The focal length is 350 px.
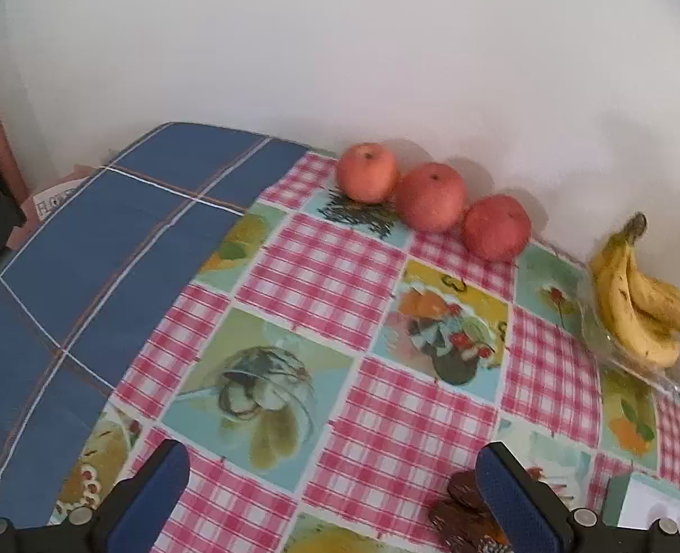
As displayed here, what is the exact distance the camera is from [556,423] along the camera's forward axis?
9.59 inches

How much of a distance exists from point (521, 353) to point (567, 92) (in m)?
0.289

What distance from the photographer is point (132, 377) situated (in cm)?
23.5

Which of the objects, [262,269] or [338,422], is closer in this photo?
[338,422]

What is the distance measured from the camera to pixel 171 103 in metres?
0.484

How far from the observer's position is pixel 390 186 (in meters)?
0.366

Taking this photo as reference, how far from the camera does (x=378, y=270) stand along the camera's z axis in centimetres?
32.3

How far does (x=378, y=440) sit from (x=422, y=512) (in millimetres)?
65

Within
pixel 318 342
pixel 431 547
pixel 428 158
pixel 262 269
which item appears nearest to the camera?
pixel 431 547

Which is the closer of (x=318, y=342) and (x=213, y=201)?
(x=318, y=342)

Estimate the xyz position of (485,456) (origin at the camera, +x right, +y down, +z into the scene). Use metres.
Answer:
(0.047, 0.055, 0.091)

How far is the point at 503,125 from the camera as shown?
0.342m

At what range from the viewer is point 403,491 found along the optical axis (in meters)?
0.207

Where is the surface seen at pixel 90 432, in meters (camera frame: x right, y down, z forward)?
(-0.199, 0.113, 0.199)

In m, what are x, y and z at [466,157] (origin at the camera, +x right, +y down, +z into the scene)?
(0.152, -0.151, 0.388)

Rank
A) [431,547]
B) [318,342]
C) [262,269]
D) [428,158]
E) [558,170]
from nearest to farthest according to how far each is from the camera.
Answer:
1. [431,547]
2. [318,342]
3. [262,269]
4. [558,170]
5. [428,158]

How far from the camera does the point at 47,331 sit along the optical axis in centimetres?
24.7

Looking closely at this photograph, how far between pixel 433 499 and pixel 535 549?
7.00 inches

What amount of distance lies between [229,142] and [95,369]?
35.5cm

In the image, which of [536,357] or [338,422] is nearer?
[338,422]

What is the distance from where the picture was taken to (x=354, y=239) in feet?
1.139

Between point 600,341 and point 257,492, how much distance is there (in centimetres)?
33.4

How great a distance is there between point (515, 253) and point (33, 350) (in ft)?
1.657
